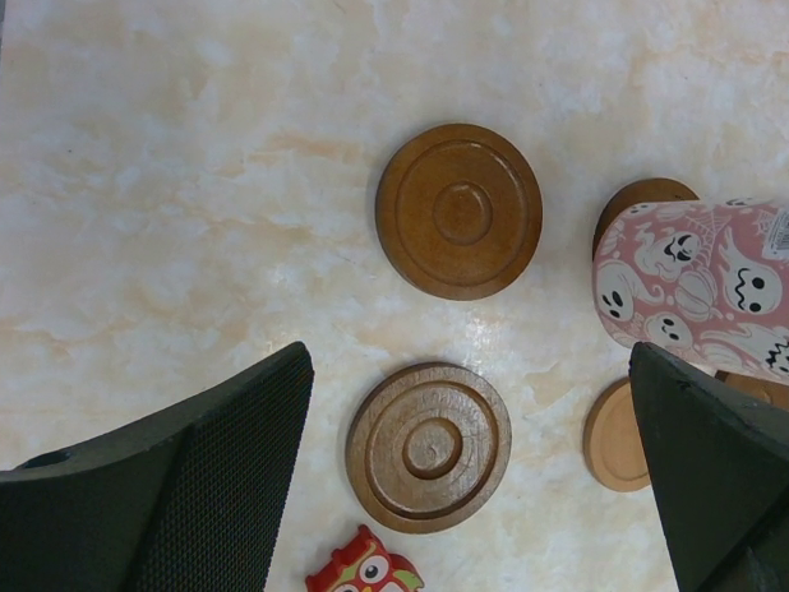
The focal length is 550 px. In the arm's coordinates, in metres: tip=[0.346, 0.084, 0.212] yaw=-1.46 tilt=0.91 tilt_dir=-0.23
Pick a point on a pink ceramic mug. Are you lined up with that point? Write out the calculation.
Pink ceramic mug: at (744, 280)
Spot straight below the gripper: (339, 310)
Gap right in the picture ≈ 0.136 m
Gap up in the picture ≈ 0.020 m
Picture right, in the arm's axes = (cos(yaw), sin(yaw)) = (cos(-1.46), sin(-1.46)) = (0.111, -0.994)
Picture up, in the arm's axes = (-sin(yaw), cos(yaw)) = (0.994, 0.111)
Move = gap right × picture right + gap up × picture up = 0.136 × (0.111, -0.994) + 0.020 × (0.994, 0.111) = (0.035, -0.133) m
New position = tip + move = (0.346, 0.084) + (0.035, -0.133) = (0.381, -0.049) m
Distance to move = √(0.035² + (-0.133)²) = 0.138 m
Lined up (within 0.02 m)? 0.138 ≥ 0.02, so no
